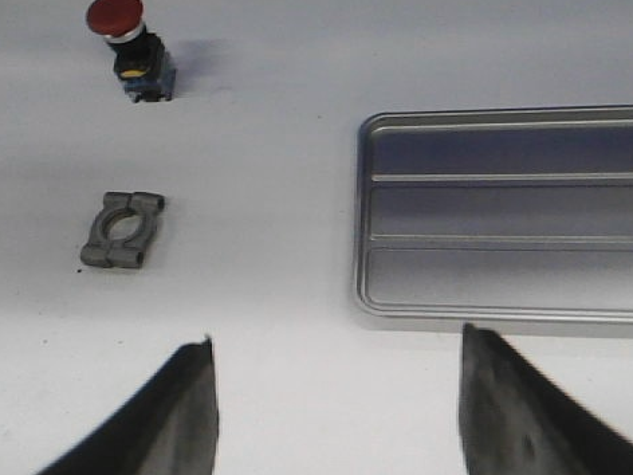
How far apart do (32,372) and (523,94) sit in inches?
14.06

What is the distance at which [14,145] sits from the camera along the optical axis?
490 millimetres

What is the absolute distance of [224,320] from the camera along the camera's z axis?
39.7 cm

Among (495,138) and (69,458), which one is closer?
(69,458)

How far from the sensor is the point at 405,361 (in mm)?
369

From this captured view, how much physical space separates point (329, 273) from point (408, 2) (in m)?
0.23

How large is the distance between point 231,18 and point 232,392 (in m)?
0.30

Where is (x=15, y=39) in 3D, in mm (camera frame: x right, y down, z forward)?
(-248, -164, 545)

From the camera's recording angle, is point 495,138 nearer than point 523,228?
No

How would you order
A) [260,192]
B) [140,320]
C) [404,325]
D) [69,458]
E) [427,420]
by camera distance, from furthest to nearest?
1. [260,192]
2. [140,320]
3. [404,325]
4. [427,420]
5. [69,458]

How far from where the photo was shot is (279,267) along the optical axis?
0.41m

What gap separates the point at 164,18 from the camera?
1.745 ft

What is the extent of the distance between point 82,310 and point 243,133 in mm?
158

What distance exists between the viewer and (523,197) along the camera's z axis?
40.2cm

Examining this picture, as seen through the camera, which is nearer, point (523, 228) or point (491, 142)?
point (523, 228)

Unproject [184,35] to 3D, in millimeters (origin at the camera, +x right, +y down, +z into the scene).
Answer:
(-104, -160, 518)

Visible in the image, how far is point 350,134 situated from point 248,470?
0.22m

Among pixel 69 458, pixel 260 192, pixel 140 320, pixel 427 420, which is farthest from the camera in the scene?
pixel 260 192

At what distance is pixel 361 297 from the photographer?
38.8 centimetres

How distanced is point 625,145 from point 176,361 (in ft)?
1.24

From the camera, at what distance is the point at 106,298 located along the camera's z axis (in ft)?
1.37

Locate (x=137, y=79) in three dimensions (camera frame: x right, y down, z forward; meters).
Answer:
(-0.127, -0.112, 0.468)

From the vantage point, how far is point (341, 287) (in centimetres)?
39.6
